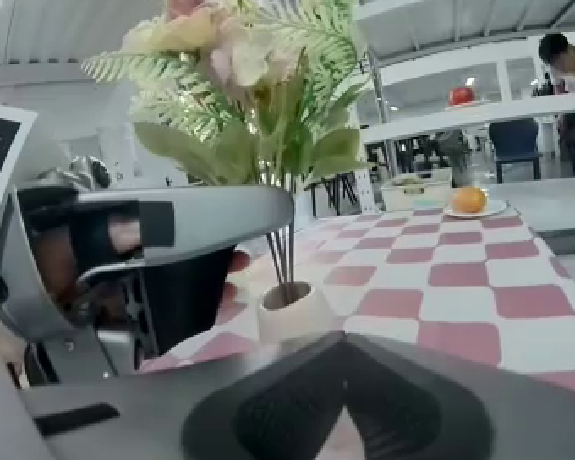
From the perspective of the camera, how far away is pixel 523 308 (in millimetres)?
197

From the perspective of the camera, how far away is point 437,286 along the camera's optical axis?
30.4 centimetres

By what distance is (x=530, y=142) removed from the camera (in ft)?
4.54

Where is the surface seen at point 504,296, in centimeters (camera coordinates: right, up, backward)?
(24.8, -8.5, -22.8)

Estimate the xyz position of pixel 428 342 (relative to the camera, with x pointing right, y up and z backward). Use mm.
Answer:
(137, -118, -222)

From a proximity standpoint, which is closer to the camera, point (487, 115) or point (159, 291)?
point (159, 291)

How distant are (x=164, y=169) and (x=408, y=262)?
3730 mm

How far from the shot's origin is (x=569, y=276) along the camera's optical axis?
19.5cm

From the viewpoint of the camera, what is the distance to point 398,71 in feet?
15.73

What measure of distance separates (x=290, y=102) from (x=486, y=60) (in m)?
6.55

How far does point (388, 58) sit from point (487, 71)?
529.5 centimetres

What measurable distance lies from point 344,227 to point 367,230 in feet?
0.31

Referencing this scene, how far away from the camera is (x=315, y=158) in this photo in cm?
14.8

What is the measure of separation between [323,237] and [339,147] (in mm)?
521

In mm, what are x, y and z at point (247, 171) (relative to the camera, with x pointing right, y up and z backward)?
(-23, 32, -144)

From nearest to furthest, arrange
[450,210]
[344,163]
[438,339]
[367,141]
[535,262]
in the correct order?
1. [344,163]
2. [438,339]
3. [535,262]
4. [450,210]
5. [367,141]

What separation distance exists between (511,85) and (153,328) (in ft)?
22.18

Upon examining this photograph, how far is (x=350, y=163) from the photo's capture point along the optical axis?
151 mm

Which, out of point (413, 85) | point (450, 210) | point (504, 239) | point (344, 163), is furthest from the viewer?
point (413, 85)

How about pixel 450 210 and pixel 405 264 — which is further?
pixel 450 210

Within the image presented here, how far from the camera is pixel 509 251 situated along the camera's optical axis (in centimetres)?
30.5

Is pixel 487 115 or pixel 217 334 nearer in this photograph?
pixel 217 334

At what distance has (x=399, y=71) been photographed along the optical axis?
4.78m
